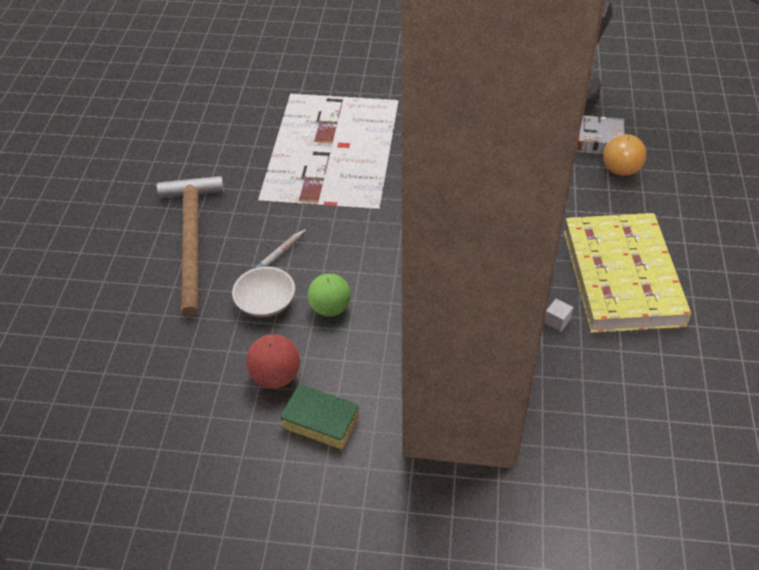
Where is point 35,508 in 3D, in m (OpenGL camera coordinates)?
(-0.451, -0.293, -1.175)

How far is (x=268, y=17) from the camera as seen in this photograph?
191.8cm

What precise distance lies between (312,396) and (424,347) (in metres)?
0.28

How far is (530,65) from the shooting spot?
0.72 meters

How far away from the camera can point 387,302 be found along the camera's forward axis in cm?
139.3

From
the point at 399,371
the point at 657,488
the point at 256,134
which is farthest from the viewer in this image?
the point at 256,134

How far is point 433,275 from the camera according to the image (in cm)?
92.9

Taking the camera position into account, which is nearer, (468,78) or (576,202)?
(468,78)

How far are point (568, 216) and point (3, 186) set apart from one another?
98.9 cm

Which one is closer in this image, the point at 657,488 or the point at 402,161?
the point at 402,161

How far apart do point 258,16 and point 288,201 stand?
0.58 meters

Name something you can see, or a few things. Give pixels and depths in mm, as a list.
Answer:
- hammer [190,232]: 1466 mm

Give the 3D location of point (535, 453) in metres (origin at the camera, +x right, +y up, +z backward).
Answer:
(0.211, -0.228, -1.213)

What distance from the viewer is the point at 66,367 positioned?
1.32m

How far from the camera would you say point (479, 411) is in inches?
43.61

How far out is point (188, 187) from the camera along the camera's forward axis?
153.6cm

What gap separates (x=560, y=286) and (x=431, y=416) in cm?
38.9

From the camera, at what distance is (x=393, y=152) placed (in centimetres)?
162.4
